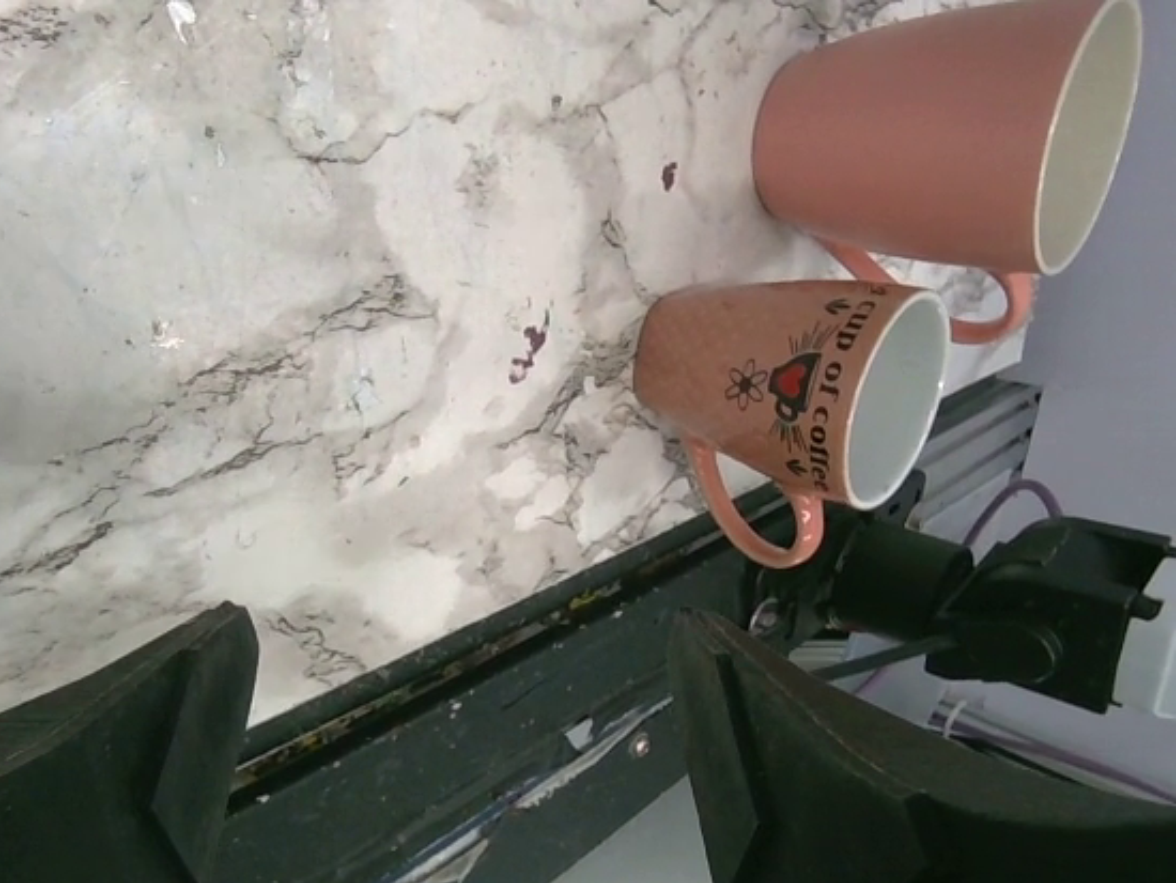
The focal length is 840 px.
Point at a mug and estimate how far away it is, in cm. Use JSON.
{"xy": [954, 137], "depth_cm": 25.6}
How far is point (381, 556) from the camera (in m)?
0.251
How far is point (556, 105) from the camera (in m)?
0.244
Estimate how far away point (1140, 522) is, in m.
0.633
